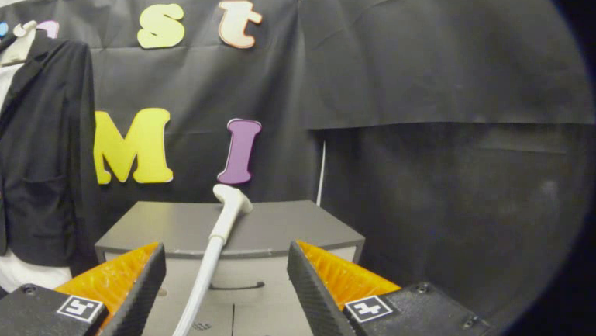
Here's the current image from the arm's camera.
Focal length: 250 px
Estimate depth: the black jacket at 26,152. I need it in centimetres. 27.4 centimetres.
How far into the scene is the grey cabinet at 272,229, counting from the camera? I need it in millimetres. 563 millimetres.
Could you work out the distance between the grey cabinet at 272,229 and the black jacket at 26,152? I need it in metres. 0.593 metres.
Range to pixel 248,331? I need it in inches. 18.4 inches.
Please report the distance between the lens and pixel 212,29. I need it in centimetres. 80.2 centimetres.
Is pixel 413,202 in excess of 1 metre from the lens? No.
